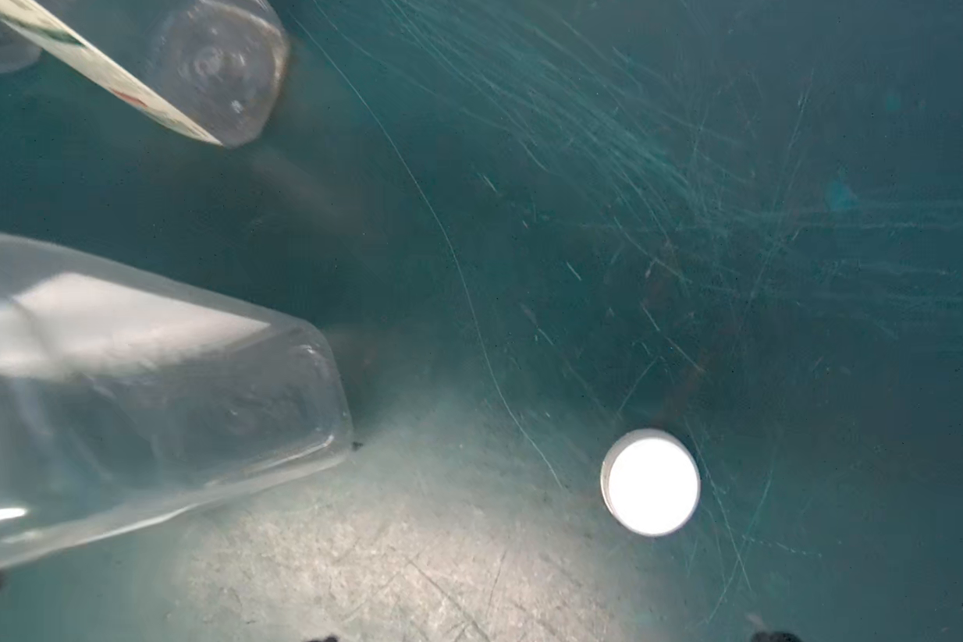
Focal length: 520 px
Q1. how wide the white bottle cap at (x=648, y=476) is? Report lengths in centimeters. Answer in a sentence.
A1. The white bottle cap at (x=648, y=476) is approximately 3.9 centimeters in width.

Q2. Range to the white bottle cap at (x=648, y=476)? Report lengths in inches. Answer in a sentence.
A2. The white bottle cap at (x=648, y=476) is at a depth of 8.7 inches.

